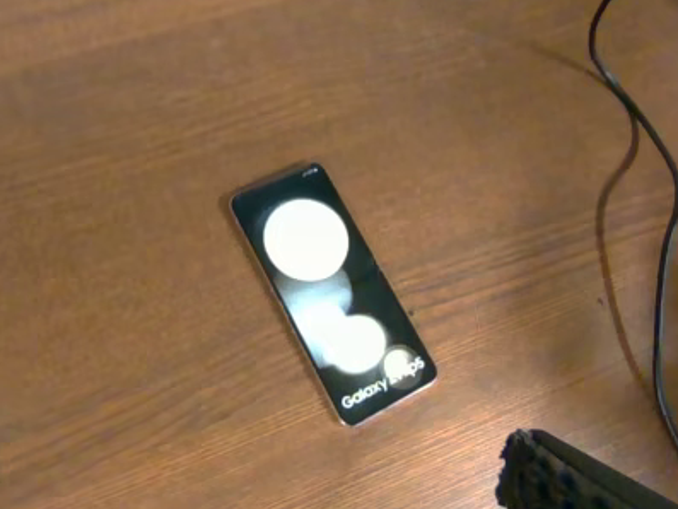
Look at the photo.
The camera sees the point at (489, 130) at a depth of 439mm.
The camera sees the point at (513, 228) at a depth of 417mm.
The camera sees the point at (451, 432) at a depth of 360mm.
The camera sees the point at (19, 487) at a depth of 286mm.
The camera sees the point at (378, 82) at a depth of 428mm.
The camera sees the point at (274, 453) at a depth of 328mm.
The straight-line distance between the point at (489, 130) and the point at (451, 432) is 224mm.
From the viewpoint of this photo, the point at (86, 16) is 384mm away.
